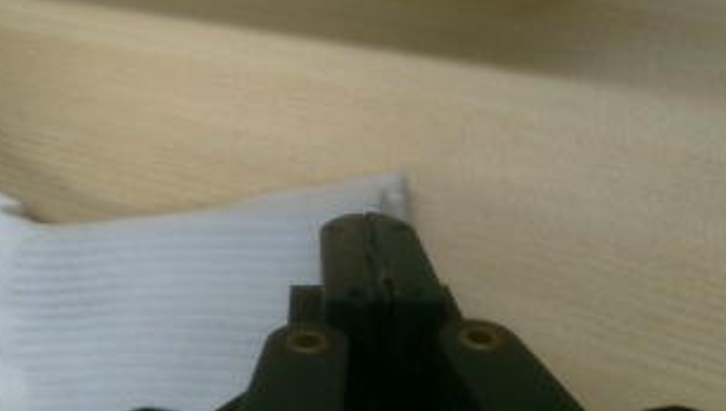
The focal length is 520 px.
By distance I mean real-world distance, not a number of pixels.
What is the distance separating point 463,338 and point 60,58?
0.524 feet

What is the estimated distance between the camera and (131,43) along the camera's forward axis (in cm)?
16.0

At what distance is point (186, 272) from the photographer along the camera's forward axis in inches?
5.71

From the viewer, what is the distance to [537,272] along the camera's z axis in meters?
0.136

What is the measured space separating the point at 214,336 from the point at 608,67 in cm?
12.8

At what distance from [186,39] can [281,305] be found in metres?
0.088

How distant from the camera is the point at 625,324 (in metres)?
0.131

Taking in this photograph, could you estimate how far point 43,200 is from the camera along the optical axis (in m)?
0.153

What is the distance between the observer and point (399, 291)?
76 mm

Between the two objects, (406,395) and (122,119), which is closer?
(406,395)

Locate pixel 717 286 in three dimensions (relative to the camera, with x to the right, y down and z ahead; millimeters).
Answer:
(85, 20, 131)

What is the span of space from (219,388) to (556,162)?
10.8 cm

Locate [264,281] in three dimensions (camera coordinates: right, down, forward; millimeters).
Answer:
(-28, 21, 142)

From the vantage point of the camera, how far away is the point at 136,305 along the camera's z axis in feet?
0.474

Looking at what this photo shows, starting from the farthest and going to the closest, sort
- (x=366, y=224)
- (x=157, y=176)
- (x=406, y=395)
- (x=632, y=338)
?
(x=157, y=176) > (x=632, y=338) > (x=366, y=224) > (x=406, y=395)

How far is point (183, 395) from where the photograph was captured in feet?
0.454

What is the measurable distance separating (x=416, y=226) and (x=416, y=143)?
2.3cm

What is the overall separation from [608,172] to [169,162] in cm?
12.1

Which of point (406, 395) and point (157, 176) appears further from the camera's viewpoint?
point (157, 176)

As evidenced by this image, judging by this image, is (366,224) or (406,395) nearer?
(406,395)

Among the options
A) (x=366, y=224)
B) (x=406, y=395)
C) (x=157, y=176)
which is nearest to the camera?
(x=406, y=395)

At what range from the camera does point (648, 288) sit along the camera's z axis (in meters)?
0.132

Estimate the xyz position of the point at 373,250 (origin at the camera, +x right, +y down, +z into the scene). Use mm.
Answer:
(2, 8, 90)
